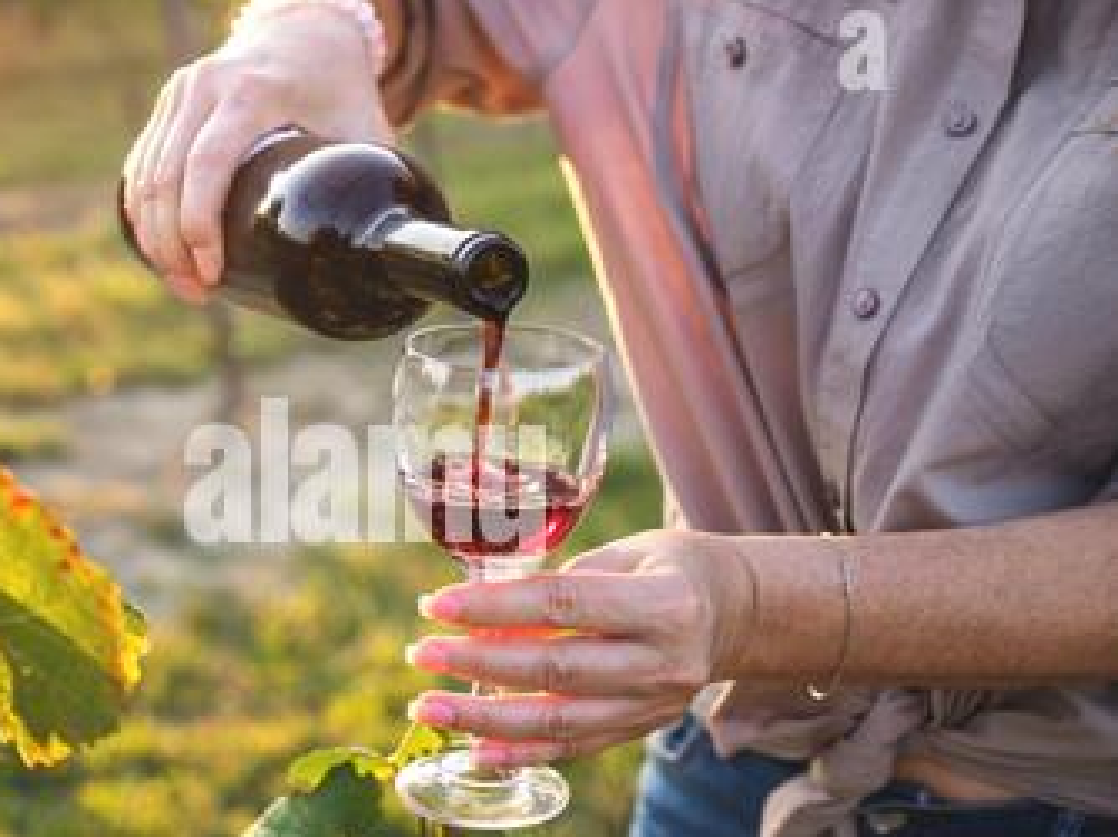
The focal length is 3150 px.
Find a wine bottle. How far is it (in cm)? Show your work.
Position in the image: (356, 242)
Edge pixels: (122, 209), (527, 282)
Span in pixels = sqrt((527 - 122)^2 + (282 - 209)^2) = 412 px
Real span ≈ 14.8 cm
Distance from the camera = focal length * real span / span in pixels = 3150 * 14.8 / 412 = 113.2 cm
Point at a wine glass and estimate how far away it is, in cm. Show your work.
Position in the image: (500, 507)
Edge pixels: (480, 828), (513, 326)
Span in pixels = sqrt((513 - 480)^2 + (828 - 326)^2) = 503 px
Real span ≈ 17.3 cm
Distance from the camera = focal length * real span / span in pixels = 3150 * 17.3 / 503 = 108.3 cm
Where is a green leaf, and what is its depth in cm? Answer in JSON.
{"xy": [21, 590], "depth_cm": 90.1}
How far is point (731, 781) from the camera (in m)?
1.322
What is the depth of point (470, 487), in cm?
107.3
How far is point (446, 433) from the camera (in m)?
1.078
